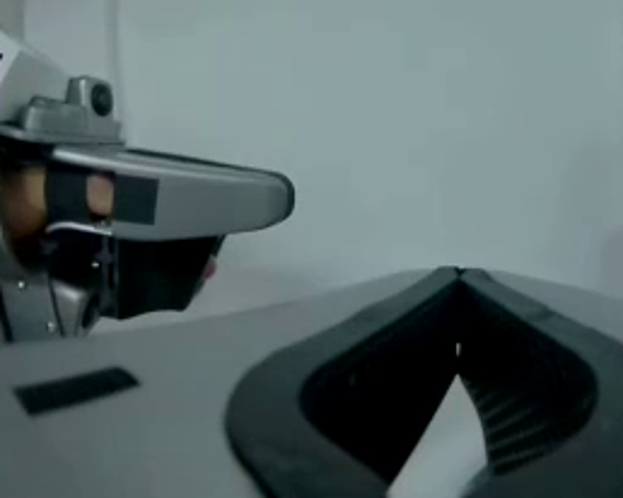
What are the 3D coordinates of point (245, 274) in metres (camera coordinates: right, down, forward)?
(-0.082, 0.032, 0.503)

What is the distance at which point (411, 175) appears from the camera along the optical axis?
505 mm

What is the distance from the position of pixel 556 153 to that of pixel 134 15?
27.82 inches

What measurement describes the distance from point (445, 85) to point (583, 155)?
39.6 centimetres

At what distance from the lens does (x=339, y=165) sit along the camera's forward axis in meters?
0.474

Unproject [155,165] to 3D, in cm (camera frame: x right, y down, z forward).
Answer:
(-6.7, -3.1, 16.2)

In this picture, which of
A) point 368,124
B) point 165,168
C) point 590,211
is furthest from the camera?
point 590,211

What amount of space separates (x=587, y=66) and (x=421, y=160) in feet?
1.454

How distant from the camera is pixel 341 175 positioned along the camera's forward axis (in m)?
0.481

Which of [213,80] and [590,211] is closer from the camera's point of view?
[213,80]

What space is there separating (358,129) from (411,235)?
0.182 m

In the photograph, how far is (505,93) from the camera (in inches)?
19.50

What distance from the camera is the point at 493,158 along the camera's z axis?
0.535 metres

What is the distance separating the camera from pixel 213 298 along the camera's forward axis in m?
0.507

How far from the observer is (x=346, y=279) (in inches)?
21.31

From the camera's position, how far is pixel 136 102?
398mm

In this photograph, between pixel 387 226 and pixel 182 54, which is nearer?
pixel 182 54

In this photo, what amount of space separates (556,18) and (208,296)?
2.359ft

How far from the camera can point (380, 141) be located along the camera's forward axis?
47.5 centimetres

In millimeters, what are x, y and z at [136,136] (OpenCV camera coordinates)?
(-199, -108, 413)

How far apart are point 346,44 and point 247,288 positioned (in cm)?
33.2

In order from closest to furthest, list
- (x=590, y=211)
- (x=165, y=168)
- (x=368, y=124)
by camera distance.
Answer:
1. (x=165, y=168)
2. (x=368, y=124)
3. (x=590, y=211)

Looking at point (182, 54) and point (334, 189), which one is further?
point (334, 189)
